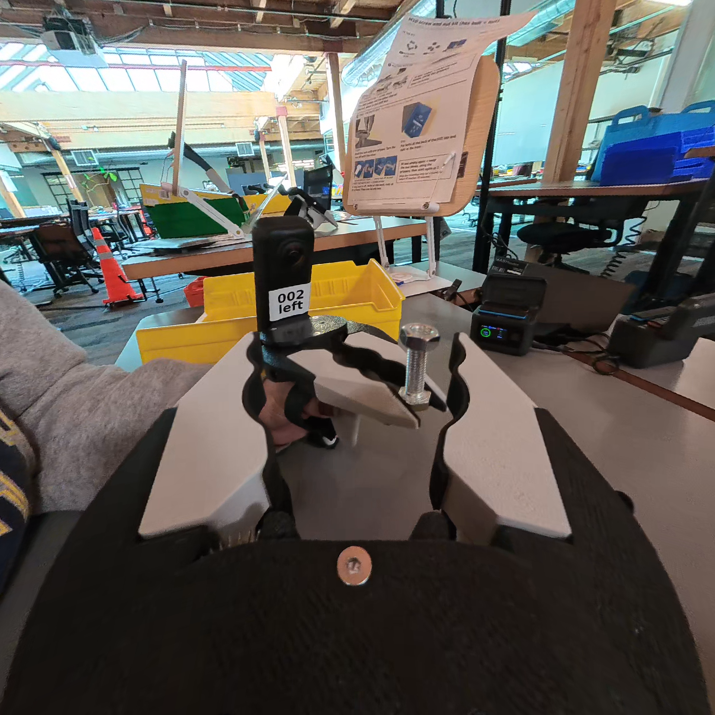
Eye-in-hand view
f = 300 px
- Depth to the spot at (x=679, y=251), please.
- Roughly 114.2 cm.
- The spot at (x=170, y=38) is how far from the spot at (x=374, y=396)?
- The distance is about 682.5 cm.
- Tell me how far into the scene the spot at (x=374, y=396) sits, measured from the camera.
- Estimated at 15.9 cm.
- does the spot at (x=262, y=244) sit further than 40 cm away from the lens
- no
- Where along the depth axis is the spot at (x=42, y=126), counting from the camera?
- The depth is 487.4 cm.
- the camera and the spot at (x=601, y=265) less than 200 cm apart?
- no
